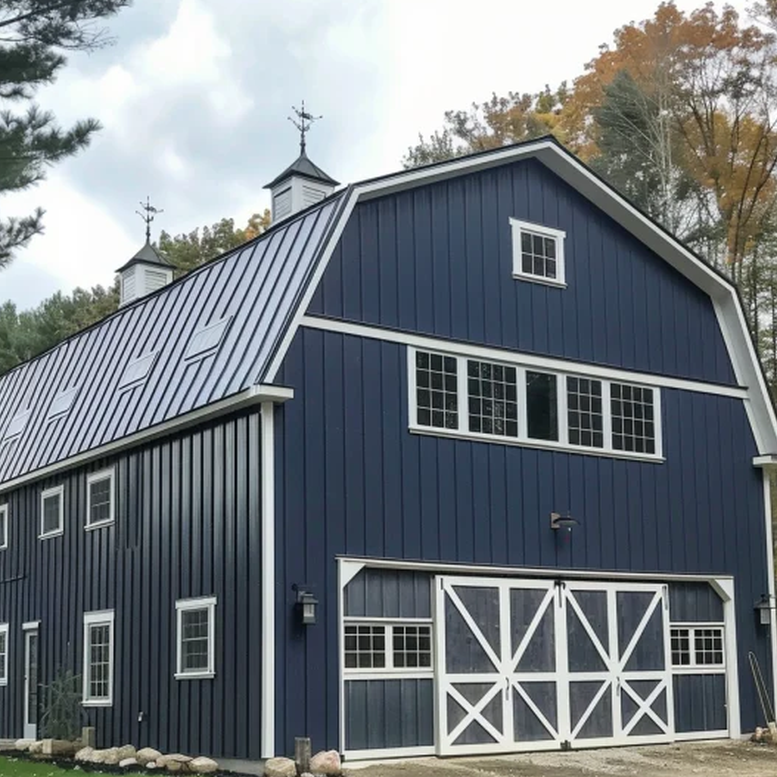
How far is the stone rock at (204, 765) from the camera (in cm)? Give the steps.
Edges: (187, 765), (218, 765)
Real size ≈ 34.2 cm
Size in pixels = 218 − 187 = 31 px
Focal length ≈ 1300 px
Depth = focal length × real size / size in pixels = 1300 × 34.2 / 31 = 1434.2 cm
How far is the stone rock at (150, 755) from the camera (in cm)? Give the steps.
Edges: (138, 762), (160, 752)
Real size ≈ 29.9 cm
Size in pixels = √((160 − 138)² + (762 − 752)²) = 24 px
Depth = focal length × real size / size in pixels = 1300 × 29.9 / 24 = 1619.6 cm
